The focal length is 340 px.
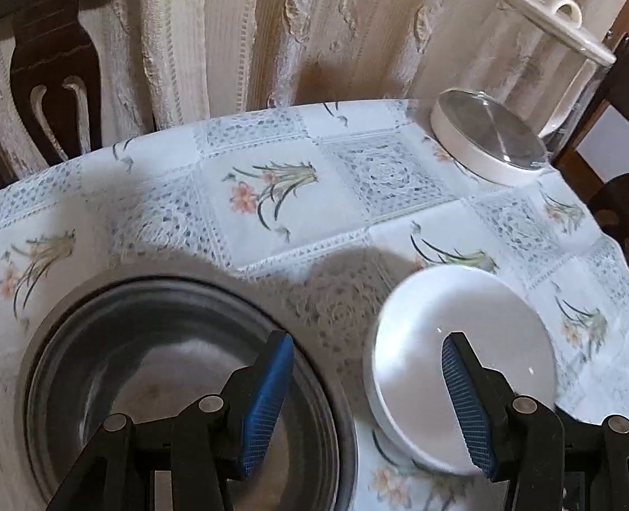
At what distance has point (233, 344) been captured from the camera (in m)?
0.16

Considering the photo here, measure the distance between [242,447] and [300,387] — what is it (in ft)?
0.25

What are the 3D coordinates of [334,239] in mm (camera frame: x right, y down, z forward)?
(14, -11, 241)

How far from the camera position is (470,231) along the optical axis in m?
0.27

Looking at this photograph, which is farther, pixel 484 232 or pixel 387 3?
pixel 387 3

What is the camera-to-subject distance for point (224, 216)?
23.7 centimetres

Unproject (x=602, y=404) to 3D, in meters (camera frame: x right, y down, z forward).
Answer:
(0.236, 0.131, 0.190)

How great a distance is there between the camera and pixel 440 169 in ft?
0.99

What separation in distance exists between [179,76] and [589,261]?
0.53m

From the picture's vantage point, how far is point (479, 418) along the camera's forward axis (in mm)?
75

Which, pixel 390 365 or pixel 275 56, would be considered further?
pixel 275 56

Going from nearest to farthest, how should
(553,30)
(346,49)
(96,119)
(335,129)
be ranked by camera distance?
(553,30)
(335,129)
(96,119)
(346,49)

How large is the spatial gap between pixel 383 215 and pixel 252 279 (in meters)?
0.11

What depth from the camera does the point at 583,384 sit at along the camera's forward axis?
200mm

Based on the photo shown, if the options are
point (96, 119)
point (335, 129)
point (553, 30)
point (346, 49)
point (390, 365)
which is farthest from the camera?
point (346, 49)

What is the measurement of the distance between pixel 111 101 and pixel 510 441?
0.65 m

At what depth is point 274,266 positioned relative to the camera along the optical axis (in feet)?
0.73

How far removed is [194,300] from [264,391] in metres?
0.08

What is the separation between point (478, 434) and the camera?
0.243ft

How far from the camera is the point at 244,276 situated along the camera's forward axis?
21.6cm

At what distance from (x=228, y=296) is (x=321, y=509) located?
10.2 centimetres

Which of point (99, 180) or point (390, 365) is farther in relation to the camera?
point (99, 180)

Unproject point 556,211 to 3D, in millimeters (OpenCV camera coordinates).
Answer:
(268, -49, 309)
